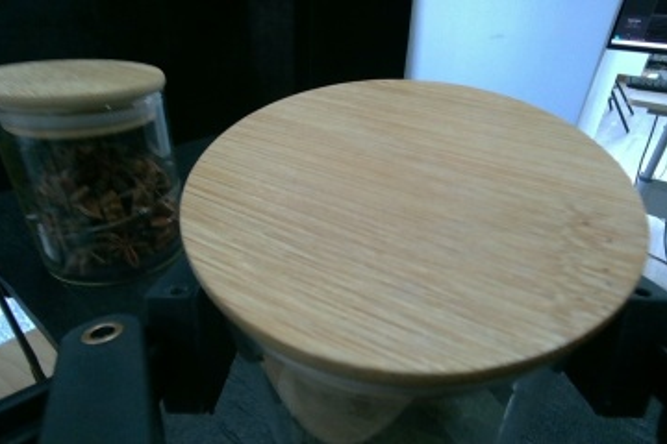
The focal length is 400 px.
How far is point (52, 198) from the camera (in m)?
0.164
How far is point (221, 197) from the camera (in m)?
0.072
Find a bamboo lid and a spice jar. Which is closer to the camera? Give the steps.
Bamboo lid: at (414, 221), depth: about 6.7 cm
Spice jar: at (73, 110), depth: about 14.6 cm
Comparison: 6.7 < 14.6
Answer: bamboo lid
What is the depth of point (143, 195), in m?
0.178
